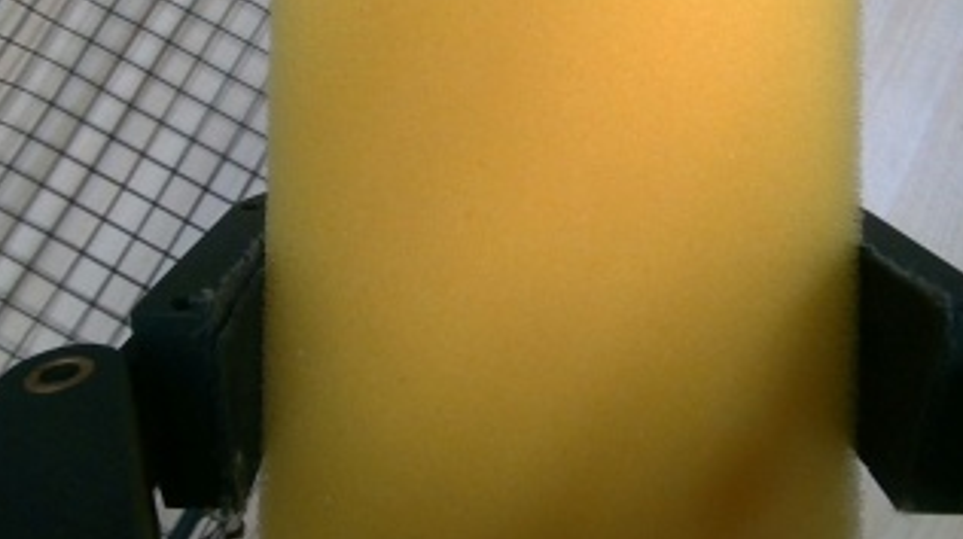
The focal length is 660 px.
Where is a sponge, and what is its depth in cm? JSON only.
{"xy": [565, 196], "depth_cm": 7.2}
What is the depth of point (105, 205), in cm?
22.8
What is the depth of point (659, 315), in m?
0.07
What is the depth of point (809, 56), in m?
0.07
